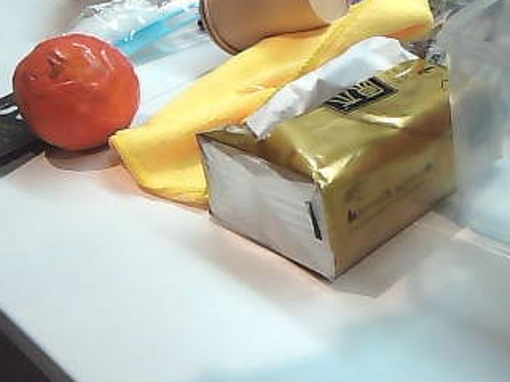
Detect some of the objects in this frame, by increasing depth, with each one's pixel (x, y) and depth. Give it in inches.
1. gold tissue pack: [337, 180]; 12.8 in
2. red tomato: [75, 91]; 17.7 in

